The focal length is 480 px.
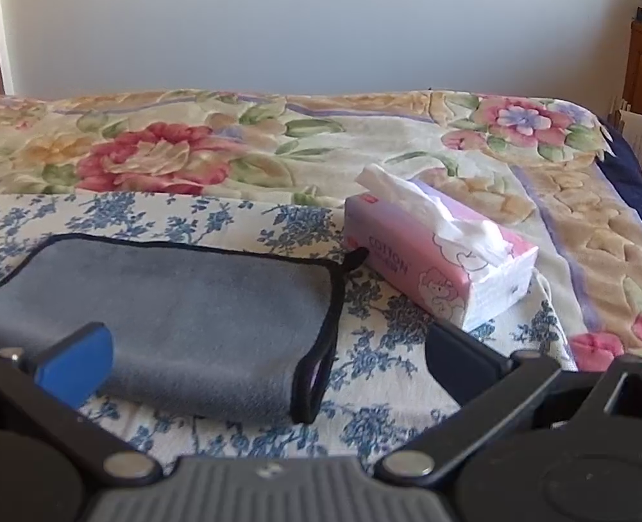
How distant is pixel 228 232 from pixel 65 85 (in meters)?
1.68

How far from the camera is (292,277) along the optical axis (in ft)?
1.31

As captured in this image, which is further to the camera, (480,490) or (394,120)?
(394,120)

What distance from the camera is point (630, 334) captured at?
1.244ft

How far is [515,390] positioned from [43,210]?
0.57 metres

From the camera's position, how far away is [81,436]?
0.06 meters

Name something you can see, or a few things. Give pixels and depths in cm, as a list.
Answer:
- pink tissue pack (436, 261): 34.8 cm

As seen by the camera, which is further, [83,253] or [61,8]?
[61,8]

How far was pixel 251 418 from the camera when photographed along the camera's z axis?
0.27 metres

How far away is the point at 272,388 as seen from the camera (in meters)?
0.27

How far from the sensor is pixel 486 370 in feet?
0.33

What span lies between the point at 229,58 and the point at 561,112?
1185mm

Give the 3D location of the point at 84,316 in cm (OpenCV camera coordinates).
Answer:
(-18.5, 4.7, 34.0)

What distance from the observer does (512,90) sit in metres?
1.51

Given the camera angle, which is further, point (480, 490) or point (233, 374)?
point (233, 374)

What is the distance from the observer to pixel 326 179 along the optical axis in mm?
624

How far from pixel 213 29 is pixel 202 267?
1.39 metres

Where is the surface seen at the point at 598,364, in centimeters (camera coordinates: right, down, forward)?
(23.8, 9.3, 35.1)
